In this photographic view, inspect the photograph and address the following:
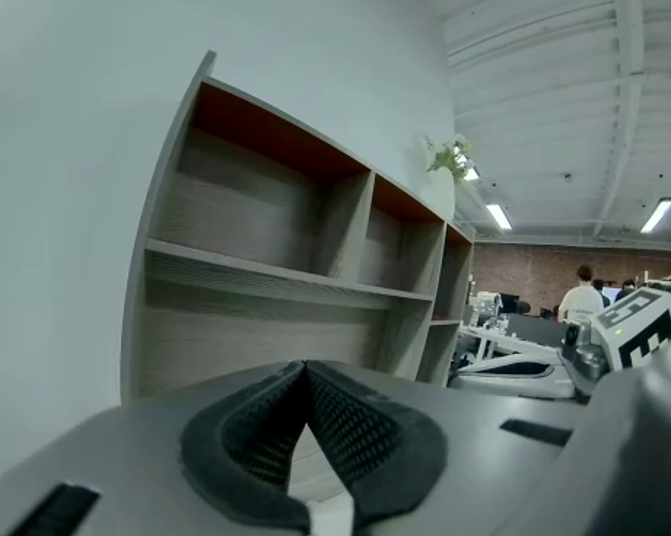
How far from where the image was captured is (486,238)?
4632mm

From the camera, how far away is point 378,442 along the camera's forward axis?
0.193 feet

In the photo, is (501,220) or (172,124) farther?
(501,220)

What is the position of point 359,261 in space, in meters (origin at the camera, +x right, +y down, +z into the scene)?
(0.041, -0.011, 0.375)

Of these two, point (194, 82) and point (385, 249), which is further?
point (385, 249)

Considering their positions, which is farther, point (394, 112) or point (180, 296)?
point (394, 112)

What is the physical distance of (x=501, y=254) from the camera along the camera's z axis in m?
4.437

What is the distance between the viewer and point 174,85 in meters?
0.247

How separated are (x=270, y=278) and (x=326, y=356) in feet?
0.847

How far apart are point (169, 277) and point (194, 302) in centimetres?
6.1

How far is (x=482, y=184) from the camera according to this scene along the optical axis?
302.9cm

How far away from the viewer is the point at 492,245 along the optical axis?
4.606 meters

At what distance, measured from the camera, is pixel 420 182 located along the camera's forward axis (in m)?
0.725

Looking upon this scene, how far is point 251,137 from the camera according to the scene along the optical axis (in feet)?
1.017

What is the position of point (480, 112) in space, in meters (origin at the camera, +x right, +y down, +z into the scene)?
(1.461, -1.467, 1.700)

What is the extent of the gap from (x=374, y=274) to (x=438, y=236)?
0.204m

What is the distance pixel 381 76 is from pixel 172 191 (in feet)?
2.313

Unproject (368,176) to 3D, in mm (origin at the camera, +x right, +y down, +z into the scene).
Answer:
(61, -162, 375)

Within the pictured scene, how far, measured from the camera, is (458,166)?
65.5 cm

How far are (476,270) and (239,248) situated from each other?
5571 mm

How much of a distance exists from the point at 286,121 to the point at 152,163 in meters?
0.227

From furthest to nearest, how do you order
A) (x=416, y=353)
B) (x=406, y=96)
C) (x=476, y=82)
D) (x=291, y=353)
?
(x=476, y=82) > (x=406, y=96) > (x=416, y=353) > (x=291, y=353)

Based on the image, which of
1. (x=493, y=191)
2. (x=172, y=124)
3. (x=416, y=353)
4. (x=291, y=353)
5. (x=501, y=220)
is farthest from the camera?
(x=501, y=220)
